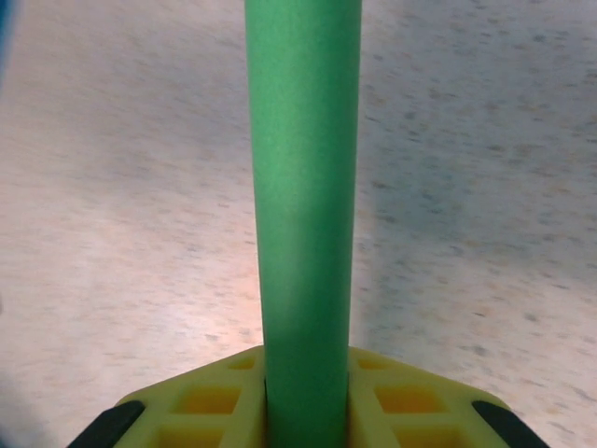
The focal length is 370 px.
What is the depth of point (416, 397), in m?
0.070
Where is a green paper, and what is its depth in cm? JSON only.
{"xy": [303, 42], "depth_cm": 5.3}
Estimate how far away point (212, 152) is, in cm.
24.7
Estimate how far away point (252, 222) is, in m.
0.227
